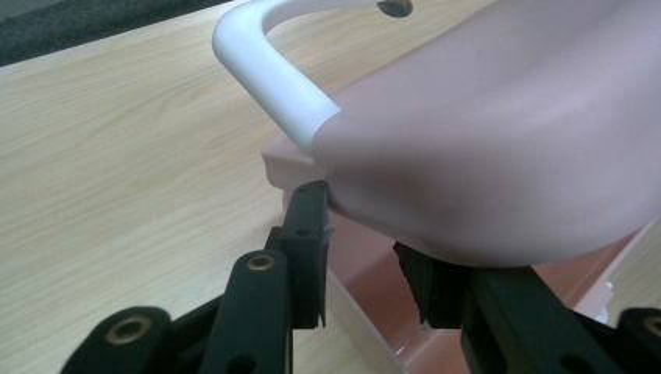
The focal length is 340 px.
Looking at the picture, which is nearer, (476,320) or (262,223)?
(476,320)

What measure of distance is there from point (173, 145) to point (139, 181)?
0.046m

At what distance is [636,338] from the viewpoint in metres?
0.056

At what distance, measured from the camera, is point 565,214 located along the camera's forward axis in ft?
0.209

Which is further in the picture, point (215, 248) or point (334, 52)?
point (334, 52)

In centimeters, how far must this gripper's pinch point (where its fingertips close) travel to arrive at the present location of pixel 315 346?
20.6

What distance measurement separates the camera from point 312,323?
77mm

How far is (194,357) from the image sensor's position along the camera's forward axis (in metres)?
0.061

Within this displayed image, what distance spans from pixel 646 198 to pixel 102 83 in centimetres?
42.0

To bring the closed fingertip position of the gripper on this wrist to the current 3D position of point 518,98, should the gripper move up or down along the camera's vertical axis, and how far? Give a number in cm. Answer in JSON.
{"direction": "up", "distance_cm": 2.4}

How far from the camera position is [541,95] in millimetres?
62

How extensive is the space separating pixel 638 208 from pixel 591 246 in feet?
0.037

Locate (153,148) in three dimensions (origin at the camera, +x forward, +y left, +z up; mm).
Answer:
(324, 170, 37)

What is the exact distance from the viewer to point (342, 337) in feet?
0.926

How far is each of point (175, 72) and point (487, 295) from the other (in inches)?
15.05

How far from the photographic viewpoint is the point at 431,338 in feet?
0.947

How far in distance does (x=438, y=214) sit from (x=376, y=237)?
0.245m

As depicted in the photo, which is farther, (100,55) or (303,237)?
(100,55)

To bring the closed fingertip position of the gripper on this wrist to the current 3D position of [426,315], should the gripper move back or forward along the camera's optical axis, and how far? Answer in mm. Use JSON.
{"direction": "back", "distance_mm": 27}

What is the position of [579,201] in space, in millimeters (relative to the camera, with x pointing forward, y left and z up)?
(63, -47, -3)

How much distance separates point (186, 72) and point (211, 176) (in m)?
0.128

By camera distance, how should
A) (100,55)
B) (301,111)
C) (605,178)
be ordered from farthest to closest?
(100,55), (301,111), (605,178)

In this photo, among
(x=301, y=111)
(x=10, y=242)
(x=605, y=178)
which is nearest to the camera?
(x=605, y=178)

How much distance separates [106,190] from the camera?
0.992 ft

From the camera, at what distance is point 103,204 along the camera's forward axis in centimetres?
29.7

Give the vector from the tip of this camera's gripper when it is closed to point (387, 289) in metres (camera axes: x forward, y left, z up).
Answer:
(0.185, -0.040, -0.082)

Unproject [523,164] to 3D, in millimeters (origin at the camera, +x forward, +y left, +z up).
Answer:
(62, -35, 4)
